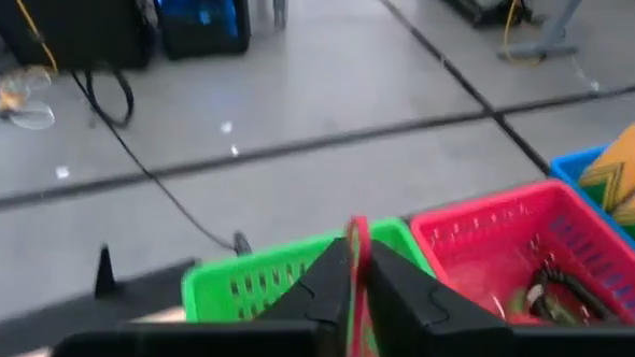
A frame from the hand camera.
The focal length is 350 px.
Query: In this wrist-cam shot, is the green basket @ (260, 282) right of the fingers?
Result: no
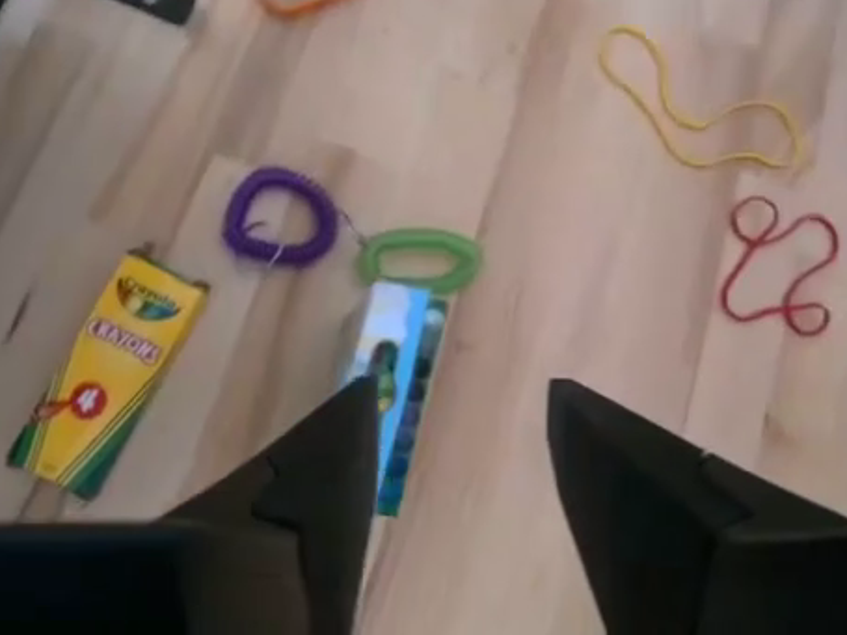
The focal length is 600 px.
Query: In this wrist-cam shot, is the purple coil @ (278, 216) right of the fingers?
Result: no
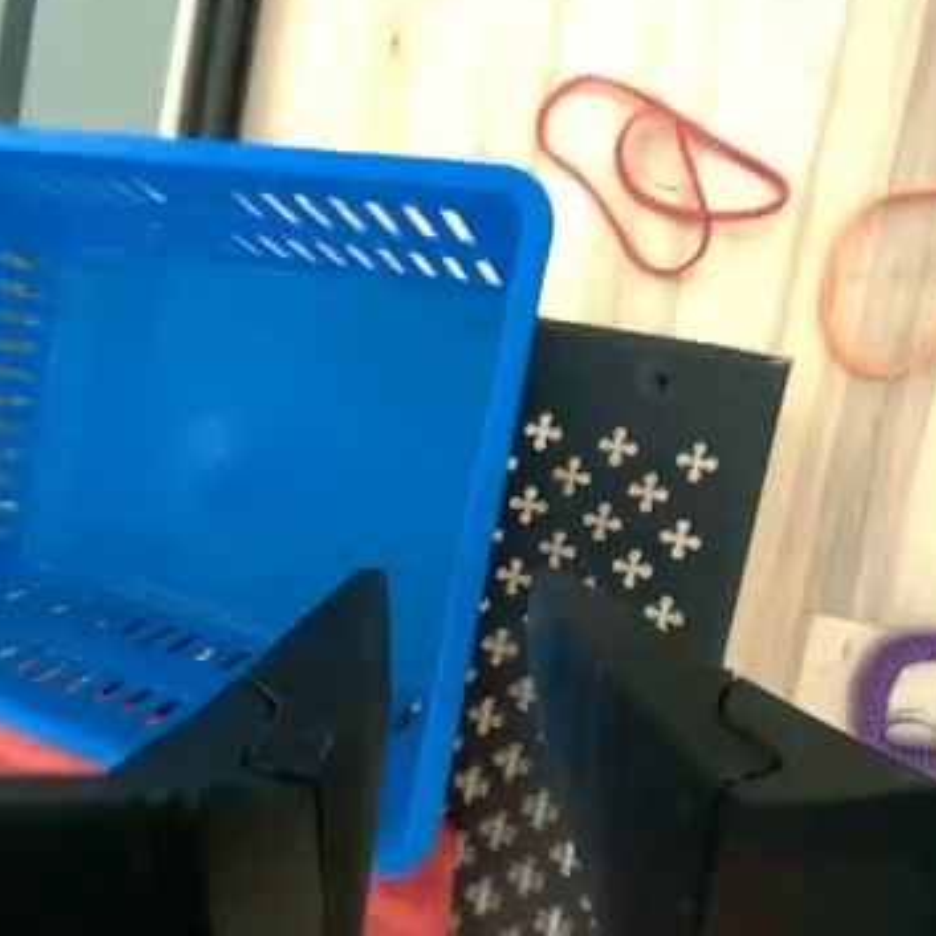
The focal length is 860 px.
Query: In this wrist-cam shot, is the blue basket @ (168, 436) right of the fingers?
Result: no
